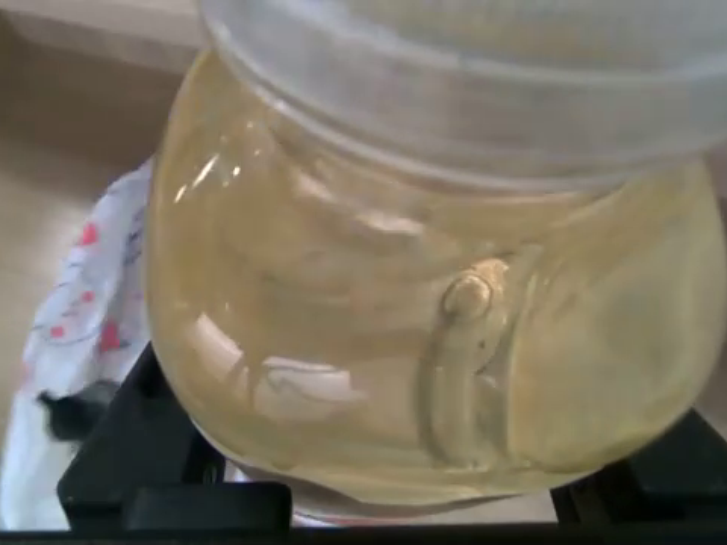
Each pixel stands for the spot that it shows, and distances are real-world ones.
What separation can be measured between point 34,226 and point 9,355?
0.536ft

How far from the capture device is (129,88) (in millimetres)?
656

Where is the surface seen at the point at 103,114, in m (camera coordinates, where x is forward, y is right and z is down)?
(0.641, -0.352, -0.215)

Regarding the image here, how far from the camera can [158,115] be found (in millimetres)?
626

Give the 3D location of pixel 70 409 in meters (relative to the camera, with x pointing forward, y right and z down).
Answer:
(0.332, -0.206, 0.097)

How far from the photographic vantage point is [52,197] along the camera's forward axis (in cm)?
58.5

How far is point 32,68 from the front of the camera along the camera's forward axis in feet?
2.215

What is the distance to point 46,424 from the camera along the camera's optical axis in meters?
0.369

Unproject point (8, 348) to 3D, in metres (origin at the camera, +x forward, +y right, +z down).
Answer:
(0.498, -0.381, 0.082)

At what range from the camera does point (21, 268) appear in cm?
54.3

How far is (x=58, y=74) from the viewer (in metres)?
0.688

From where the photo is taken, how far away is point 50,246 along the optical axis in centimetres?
55.3

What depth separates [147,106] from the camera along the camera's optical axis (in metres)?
0.637
